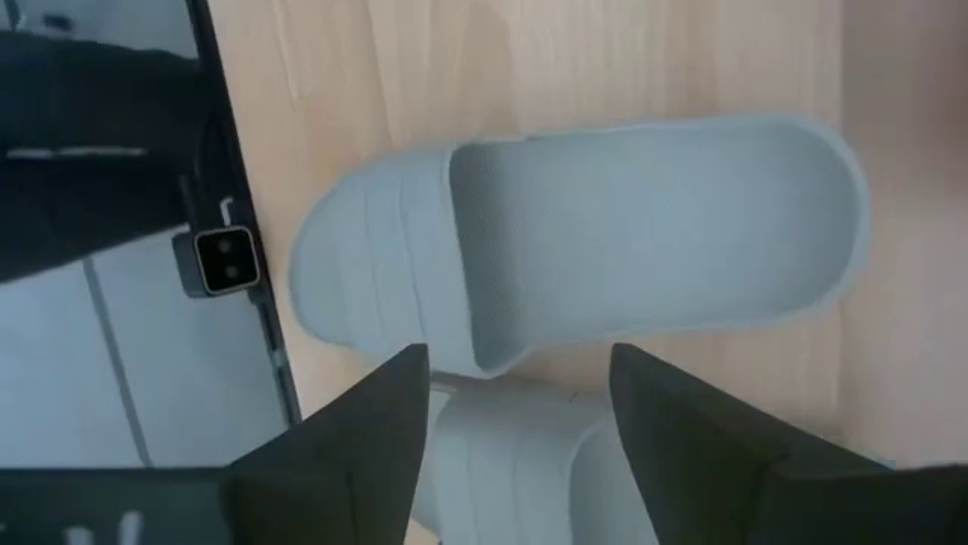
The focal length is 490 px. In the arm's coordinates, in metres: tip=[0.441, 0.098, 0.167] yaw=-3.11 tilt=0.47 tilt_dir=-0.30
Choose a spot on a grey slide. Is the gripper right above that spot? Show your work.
Grey slide: pixel (495, 249)
Where the gripper would land: (618, 271)
Offset right in the image ≈ -0.054 m
Offset up in the image ≈ 0.007 m
Image right, in the arm's axes = (cos(yaw), sin(yaw)) = (cos(-3.11), sin(-3.11)) = (-1.000, -0.032)
Image up, in the arm's axes = (-sin(yaw), cos(yaw)) = (0.032, -1.000)
Move = offset right * image right + offset up * image up = -0.054 * (-1.000, -0.032) + 0.007 * (0.032, -1.000) = (0.054, -0.005) m
Goal = tip + move = (0.441, 0.098) + (0.054, -0.005) = (0.495, 0.093) m
Length of the move = sqrt(0.054^2 + (-0.005)^2) = 0.054 m
Lined up (within 0.02 m)? 0.054 >= 0.02, so no
